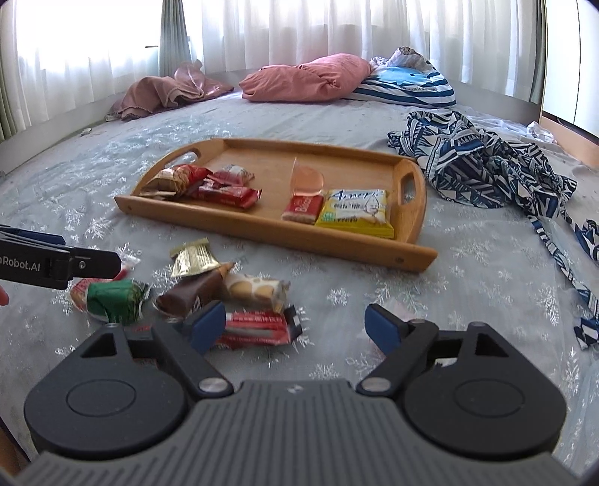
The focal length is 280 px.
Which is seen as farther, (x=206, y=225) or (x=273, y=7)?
(x=273, y=7)

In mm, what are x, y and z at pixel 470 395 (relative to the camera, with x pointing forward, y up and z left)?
(46, -35, -39)

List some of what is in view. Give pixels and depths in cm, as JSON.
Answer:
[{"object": "gold wrapper", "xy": [195, 258], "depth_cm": 22.3}, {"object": "brown packet", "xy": [191, 294], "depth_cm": 17.6}, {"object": "red-and-white packet", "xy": [258, 327], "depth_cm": 17.5}, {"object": "blue-patterned cloth", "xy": [483, 165], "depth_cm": 36.2}, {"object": "biscuit packet", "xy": [257, 292], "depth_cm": 19.6}, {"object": "wooden tray", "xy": [270, 234], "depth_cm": 25.9}]

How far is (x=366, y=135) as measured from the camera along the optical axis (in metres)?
0.588

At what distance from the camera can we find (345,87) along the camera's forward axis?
3.191ft

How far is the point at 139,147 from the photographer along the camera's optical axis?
55.5 centimetres

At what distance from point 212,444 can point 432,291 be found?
215 mm

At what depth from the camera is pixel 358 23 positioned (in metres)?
1.204

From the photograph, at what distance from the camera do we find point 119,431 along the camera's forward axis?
3.5cm

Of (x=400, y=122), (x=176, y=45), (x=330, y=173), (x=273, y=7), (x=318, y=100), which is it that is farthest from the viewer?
(x=176, y=45)

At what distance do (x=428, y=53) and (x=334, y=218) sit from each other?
1536 mm

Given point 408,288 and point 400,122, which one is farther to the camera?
point 400,122

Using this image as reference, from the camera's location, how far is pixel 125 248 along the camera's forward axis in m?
0.260

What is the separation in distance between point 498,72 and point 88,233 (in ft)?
6.129

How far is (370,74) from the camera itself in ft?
3.704

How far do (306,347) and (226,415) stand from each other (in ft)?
0.439

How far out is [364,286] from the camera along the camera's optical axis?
0.723 feet

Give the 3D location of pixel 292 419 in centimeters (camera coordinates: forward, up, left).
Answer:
(4.6, -3.5, 0.1)
